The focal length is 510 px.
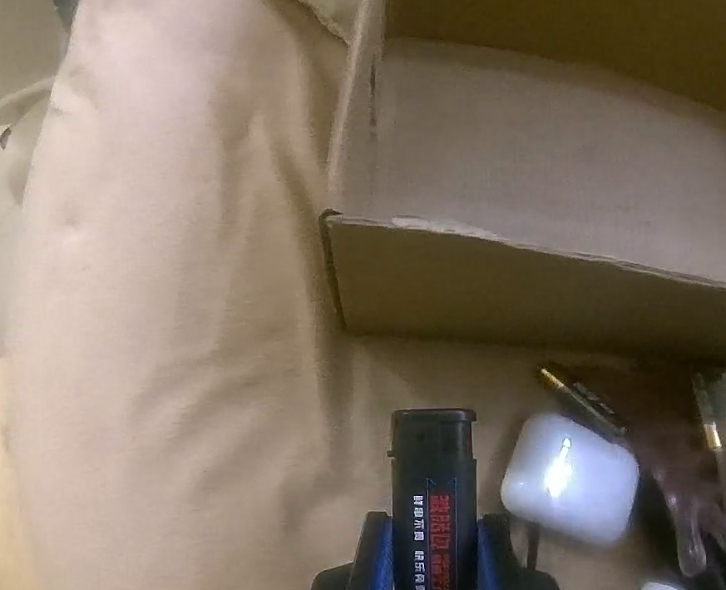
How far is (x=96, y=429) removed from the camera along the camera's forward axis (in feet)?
0.62

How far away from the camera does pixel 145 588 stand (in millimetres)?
163

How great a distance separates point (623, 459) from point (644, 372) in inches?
1.85

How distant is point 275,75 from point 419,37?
80 millimetres

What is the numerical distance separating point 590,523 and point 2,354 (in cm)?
27.2

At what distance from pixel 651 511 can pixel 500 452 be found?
0.230ft

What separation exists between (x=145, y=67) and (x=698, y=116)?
332mm

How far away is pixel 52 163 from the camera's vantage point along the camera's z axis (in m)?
0.25

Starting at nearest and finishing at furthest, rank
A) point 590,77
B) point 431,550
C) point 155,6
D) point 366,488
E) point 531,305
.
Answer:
1. point 431,550
2. point 531,305
3. point 366,488
4. point 590,77
5. point 155,6

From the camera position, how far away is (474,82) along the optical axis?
256 mm

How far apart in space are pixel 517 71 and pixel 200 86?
0.567 feet

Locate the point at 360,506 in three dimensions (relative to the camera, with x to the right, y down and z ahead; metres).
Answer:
(-0.002, 0.077, 0.177)

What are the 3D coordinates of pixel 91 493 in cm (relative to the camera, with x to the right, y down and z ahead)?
(-11.5, 7.4, 17.8)

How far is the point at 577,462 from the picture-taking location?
0.16 metres

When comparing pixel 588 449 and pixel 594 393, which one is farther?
pixel 594 393

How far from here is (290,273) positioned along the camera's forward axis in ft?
0.70

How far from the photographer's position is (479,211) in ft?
0.74

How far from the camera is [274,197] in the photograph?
0.749 ft

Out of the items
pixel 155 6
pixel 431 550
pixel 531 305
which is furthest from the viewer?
pixel 155 6

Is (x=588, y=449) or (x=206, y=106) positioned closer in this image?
(x=588, y=449)

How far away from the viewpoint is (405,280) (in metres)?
0.14

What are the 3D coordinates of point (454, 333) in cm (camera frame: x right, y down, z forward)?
(3.5, 1.4, 19.2)

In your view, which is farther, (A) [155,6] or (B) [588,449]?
(A) [155,6]
